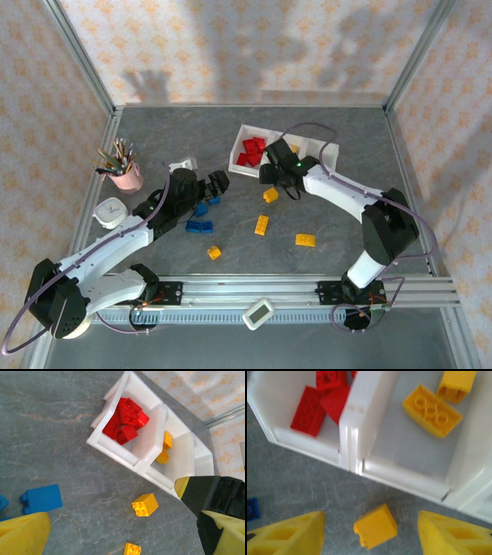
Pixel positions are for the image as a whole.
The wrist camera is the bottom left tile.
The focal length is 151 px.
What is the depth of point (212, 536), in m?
0.079
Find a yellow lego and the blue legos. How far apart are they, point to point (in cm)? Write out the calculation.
Yellow lego: at (145, 504), depth: about 29.7 cm
Blue legos: at (41, 498), depth: about 18.9 cm
Difference across the image: about 15.3 cm
Depth difference = 29.7 - 18.9 = 10.8 cm
Distance = sqrt(difference across the image^2 + depth difference^2) = sqrt(15.3^2 + 10.8^2) = 18.7 cm
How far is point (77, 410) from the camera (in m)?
0.299
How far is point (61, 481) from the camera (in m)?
0.242
